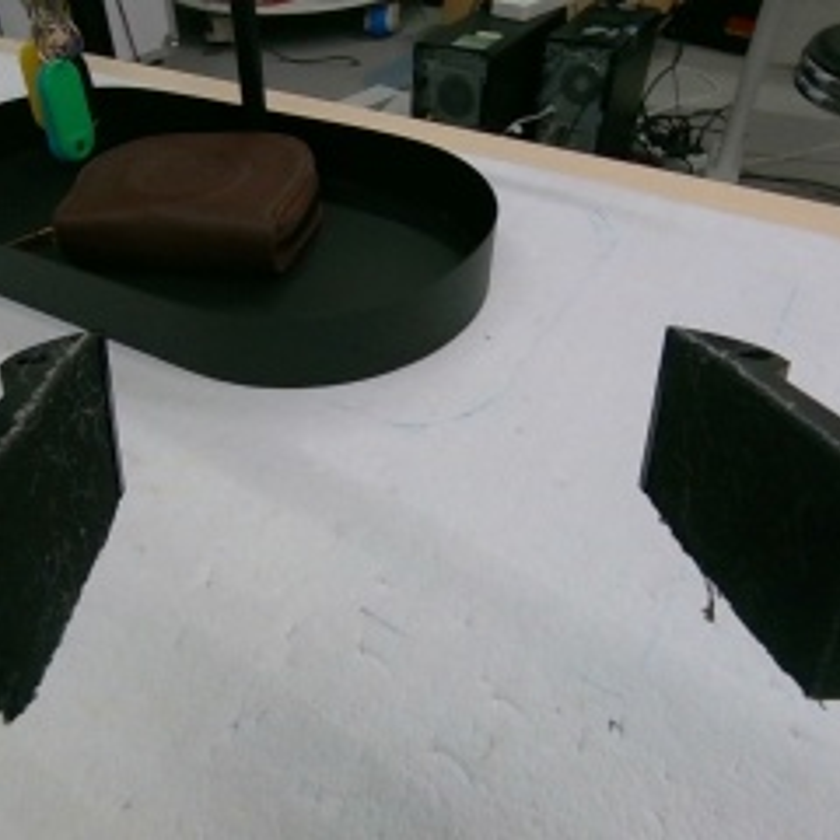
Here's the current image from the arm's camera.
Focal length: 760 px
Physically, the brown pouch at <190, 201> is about 109 mm in length.
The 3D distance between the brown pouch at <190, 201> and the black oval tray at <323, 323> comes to 104 mm.
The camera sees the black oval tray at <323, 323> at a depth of 247 mm.
